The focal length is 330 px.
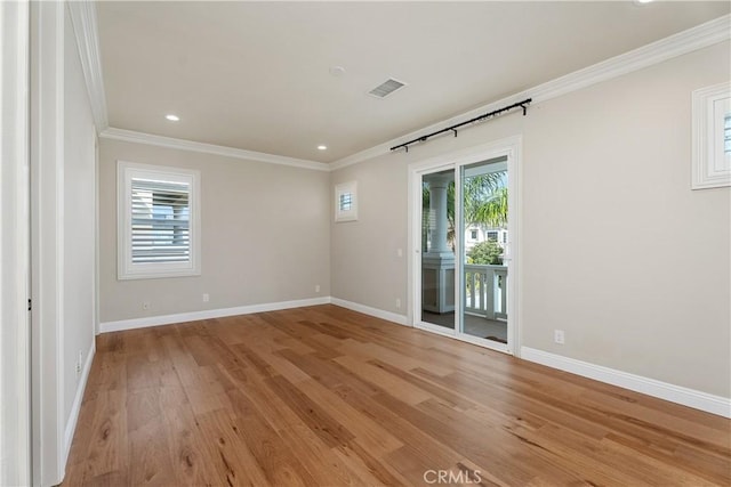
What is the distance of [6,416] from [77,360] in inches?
71.8

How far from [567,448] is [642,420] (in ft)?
2.45

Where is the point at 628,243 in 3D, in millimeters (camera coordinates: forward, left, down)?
(2721, -2143, 0)

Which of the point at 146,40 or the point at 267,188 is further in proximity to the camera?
the point at 267,188

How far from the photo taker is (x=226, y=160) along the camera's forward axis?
5.36 m

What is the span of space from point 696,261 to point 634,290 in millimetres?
434

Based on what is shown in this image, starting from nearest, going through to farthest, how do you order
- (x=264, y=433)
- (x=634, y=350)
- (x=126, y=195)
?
(x=264, y=433), (x=634, y=350), (x=126, y=195)

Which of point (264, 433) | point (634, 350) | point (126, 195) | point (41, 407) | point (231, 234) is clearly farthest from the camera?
point (231, 234)

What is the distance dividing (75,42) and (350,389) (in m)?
3.16

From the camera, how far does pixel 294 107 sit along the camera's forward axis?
12.2ft

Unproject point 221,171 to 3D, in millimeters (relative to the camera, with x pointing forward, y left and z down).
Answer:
(5301, 2291, -1141)

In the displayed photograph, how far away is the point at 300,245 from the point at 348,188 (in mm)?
1370

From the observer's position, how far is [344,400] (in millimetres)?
2543

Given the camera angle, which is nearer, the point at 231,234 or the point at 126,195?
the point at 126,195

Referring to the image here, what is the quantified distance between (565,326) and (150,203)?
532cm

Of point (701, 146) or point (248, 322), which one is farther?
point (248, 322)

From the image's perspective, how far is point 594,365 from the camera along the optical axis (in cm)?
291

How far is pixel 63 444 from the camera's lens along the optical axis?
1807mm

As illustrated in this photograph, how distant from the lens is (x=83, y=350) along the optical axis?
2.84 m

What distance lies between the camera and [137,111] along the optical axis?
3.78 metres

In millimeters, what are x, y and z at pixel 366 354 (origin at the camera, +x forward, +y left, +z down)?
(3604, -6, 1194)

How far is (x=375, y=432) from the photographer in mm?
2115

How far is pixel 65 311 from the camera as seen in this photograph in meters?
1.94
